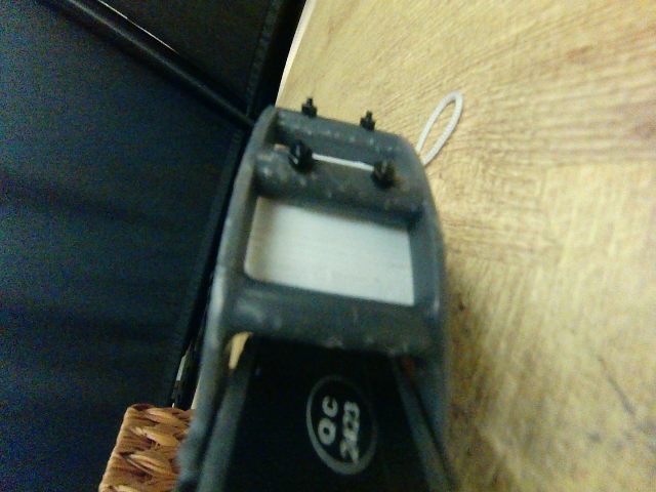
<question>which of the surface at column 632, row 263 and the surface at column 248, row 46 does the camera see from farther away</question>
<answer>surface at column 248, row 46</answer>
<question>Report the point-to-point distance between the surface at column 248, row 46 and the surface at column 632, row 263. (Unit: metres) Just the number.</question>
<answer>0.673</answer>
